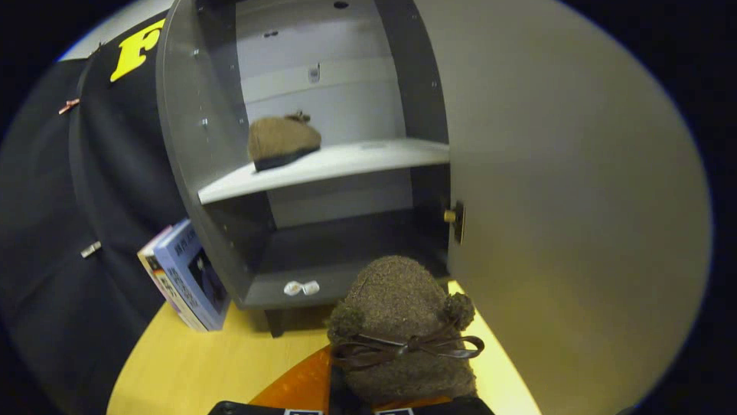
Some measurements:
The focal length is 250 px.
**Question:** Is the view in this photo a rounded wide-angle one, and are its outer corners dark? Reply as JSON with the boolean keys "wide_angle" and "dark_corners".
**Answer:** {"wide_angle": true, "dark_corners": true}

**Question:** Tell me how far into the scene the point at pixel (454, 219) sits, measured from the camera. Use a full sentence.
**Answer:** The camera is separated from the point at pixel (454, 219) by 313 millimeters.

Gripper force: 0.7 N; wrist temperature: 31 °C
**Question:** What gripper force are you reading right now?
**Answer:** My gripper force reading is 0.7 N.

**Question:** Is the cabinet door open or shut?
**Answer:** Wide open

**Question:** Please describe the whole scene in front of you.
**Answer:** A grey cabinet stands on a yellow surface with its door swung open, and a brown knitted hat rests on its white shelf. Another brown knitted hat, with pompoms and a ribbon bow, is close to your gripper. Some books lean against the left side of the cabinet, with black cloth and a yellow letter behind them.

